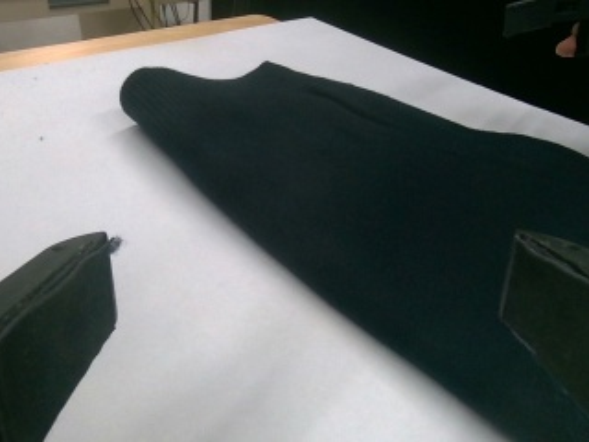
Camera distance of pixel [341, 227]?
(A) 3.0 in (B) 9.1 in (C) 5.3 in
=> (B) 9.1 in
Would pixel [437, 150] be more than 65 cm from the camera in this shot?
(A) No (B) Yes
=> (A) No
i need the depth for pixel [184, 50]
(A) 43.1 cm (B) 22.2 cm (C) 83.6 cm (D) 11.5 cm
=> (A) 43.1 cm
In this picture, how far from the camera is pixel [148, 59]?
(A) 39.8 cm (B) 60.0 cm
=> (A) 39.8 cm
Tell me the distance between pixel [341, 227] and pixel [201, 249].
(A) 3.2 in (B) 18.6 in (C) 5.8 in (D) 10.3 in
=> (A) 3.2 in
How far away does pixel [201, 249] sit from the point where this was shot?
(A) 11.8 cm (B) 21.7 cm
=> (B) 21.7 cm
